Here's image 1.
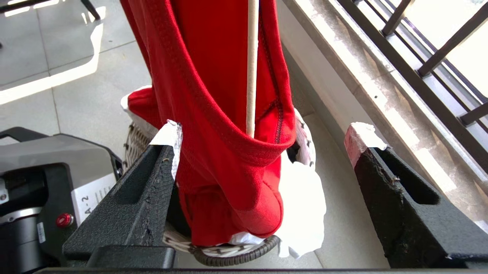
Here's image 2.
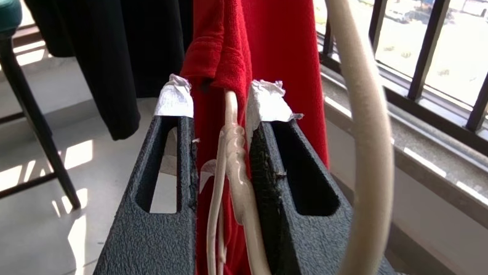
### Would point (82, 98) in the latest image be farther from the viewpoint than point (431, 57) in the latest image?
Yes.

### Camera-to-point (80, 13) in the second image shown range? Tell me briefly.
Roughly 40.1cm from the viewpoint.

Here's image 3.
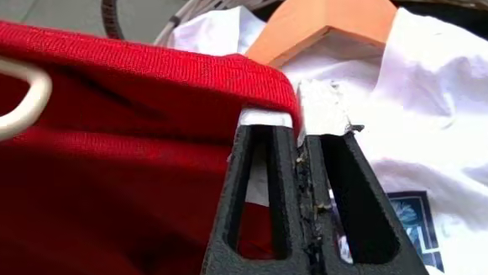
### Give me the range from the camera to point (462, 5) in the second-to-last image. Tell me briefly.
Estimated at 77.4cm.

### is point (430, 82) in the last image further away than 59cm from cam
No.

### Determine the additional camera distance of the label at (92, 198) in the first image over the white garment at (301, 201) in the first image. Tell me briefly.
Just about 12.5cm.

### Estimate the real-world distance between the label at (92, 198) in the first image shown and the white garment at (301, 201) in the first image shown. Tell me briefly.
~43.3cm

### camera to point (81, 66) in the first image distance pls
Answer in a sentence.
The depth is 95.8cm.

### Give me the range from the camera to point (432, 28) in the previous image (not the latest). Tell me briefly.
80.2cm.

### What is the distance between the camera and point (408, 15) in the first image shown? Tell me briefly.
54.1cm.

